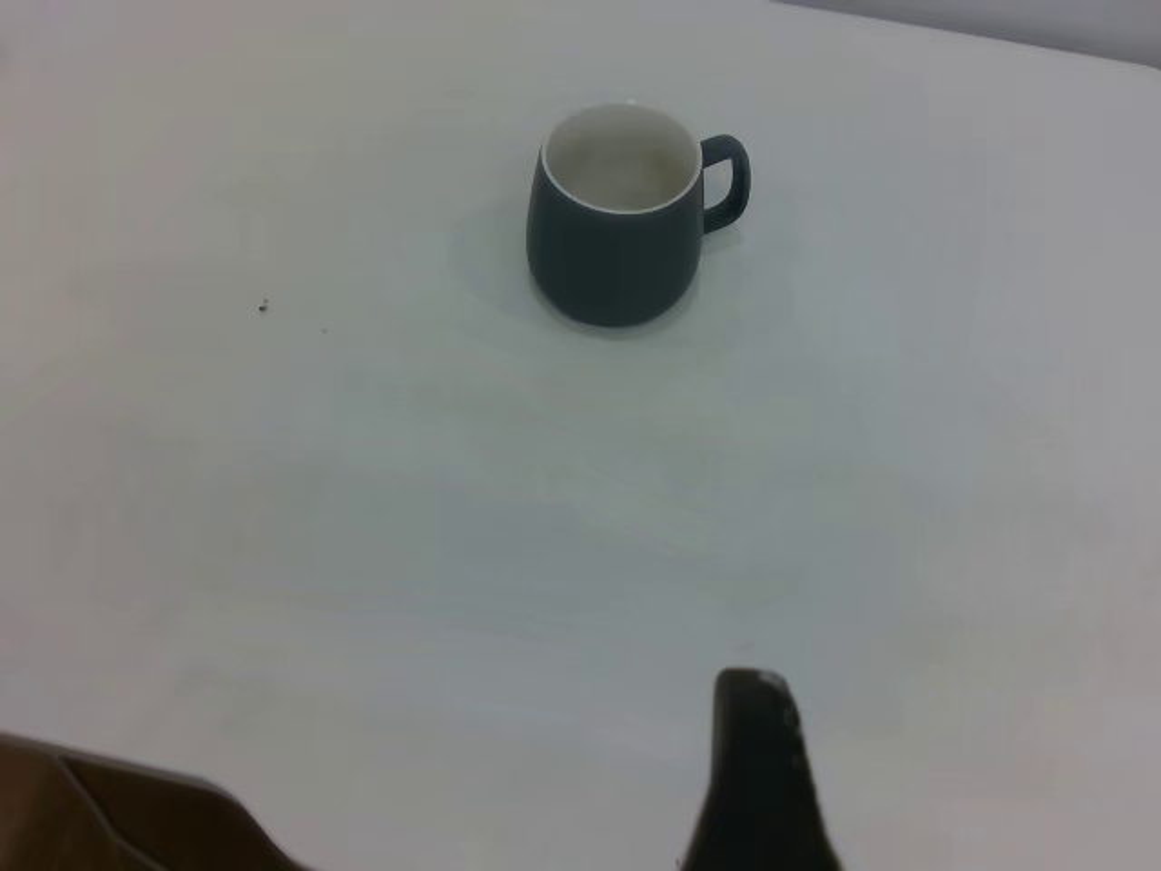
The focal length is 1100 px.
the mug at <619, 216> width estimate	94 mm.
